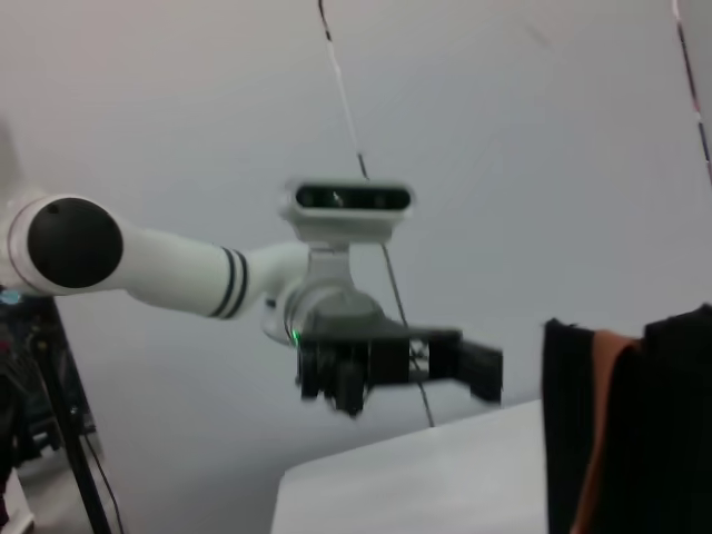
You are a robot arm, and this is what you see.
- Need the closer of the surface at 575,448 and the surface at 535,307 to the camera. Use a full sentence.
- Between the surface at 575,448 and the surface at 535,307, the one closer to the camera is the surface at 575,448.
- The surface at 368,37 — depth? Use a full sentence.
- From the viewpoint of this photo, the surface at 368,37 is 79.6 cm away.
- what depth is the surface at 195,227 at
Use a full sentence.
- The range from the camera to the surface at 195,227 is 81.8 cm.
